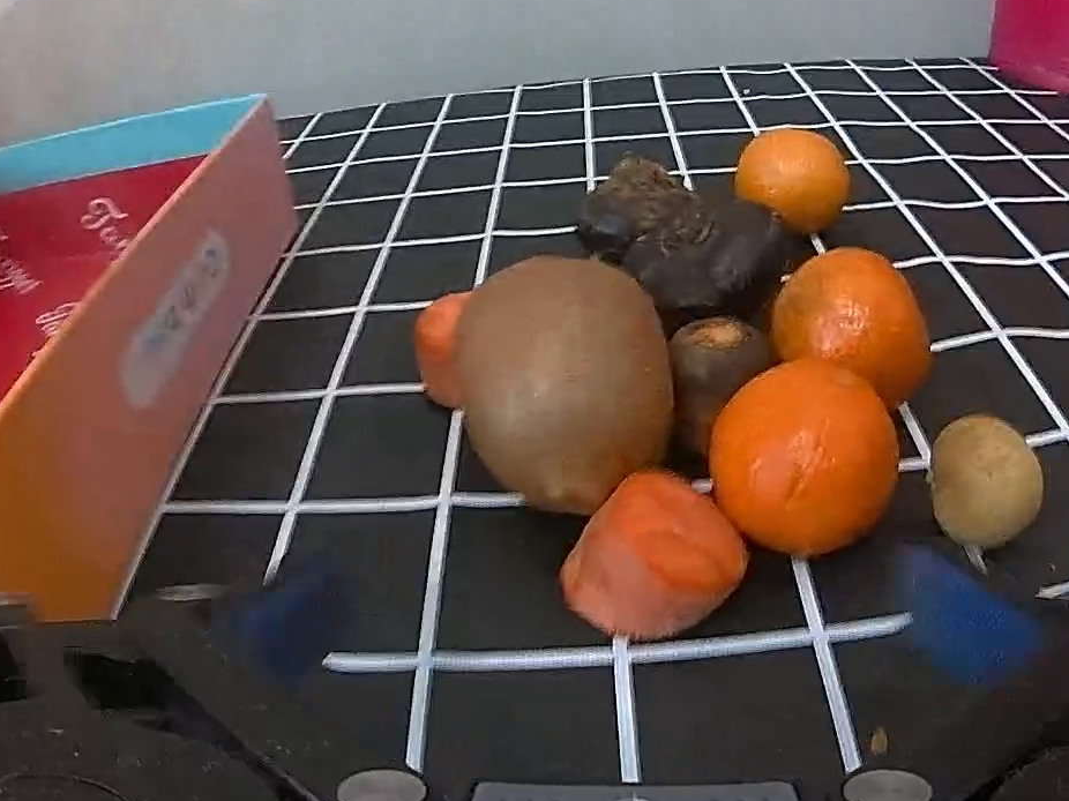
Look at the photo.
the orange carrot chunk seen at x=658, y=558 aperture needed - 3.0 centimeters
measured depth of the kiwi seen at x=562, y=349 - 17.9 centimeters
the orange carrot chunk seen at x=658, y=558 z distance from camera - 15.8 centimeters
